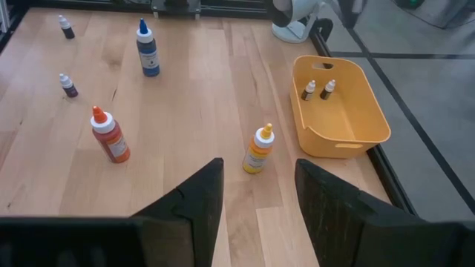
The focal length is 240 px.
Question: To approach the orange bottle at pixel [106, 128] from its side facing toward the gripper, should you come in from the right or left, in the camera's view?
Answer: Right

Question: Annotating this image, I draw a line starting at the orange bottle at pixel [106, 128] and ending at the gripper. Does it head right or left?
Answer: Right

